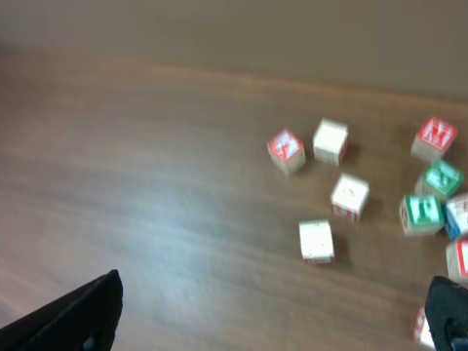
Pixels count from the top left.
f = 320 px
Query: In image terms, is the needed movement of the green-faced cube at (440, 180) to the left or to the right to align it with the gripper?
Result: left
Query: Which horizontal direction does the pale red-edged cube at (287, 150) take toward the green-faced cube at (440, 180) in this image, right or left?
Result: right
